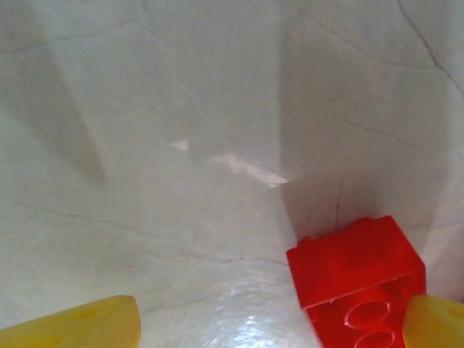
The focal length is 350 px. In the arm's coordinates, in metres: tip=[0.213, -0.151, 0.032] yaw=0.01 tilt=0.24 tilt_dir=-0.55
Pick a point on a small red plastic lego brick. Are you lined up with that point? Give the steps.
Small red plastic lego brick: at (358, 274)
Where the gripper would land: (258, 262)
Error right in the image: about 0.021 m
Error up in the image: about 0.014 m (measured parallel to the ground, though from here the point appears below the landing spot)
Image right, in the arm's axes = (cos(yaw), sin(yaw)) = (cos(0.01), sin(0.01)) = (1.000, 0.010)
Image up, in the arm's axes = (-sin(yaw), cos(yaw)) = (-0.010, 1.000)
Move = error right * image right + error up * image up = 0.021 * (1.000, 0.010) + 0.014 * (-0.010, 1.000) = (0.021, 0.014) m
Goal = tip + move = (0.213, -0.151) + (0.021, 0.014) = (0.234, -0.137) m
Distance to move = sqrt(0.021^2 + 0.014^2) = 0.025 m
Lined up (within 0.02 m)? 0.025 >= 0.02, so no
